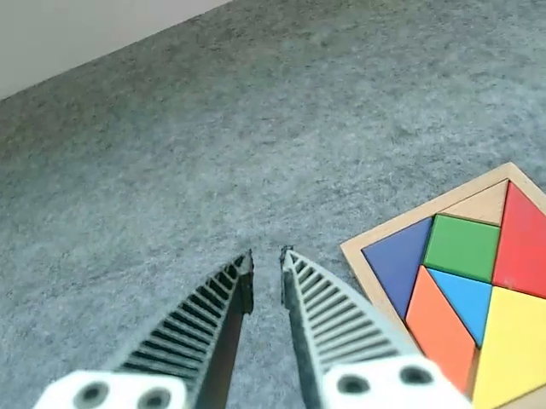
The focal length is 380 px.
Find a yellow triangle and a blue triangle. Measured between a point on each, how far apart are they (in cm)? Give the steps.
Yellow triangle: pixel (513, 357), depth ~ 18.9 cm
Blue triangle: pixel (469, 296), depth ~ 20.8 cm
Offset across the image ~ 2.9 cm
Depth offset = 20.8 - 18.9 = 1.9 cm
Distance = sqrt(offset across the image**2 + depth offset**2) = sqrt(2.9**2 + 1.9**2) = 3.5 cm
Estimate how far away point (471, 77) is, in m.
0.293
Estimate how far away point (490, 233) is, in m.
0.222
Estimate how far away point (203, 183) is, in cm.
30.8
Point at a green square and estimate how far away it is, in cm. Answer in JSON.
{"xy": [461, 249], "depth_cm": 22.2}
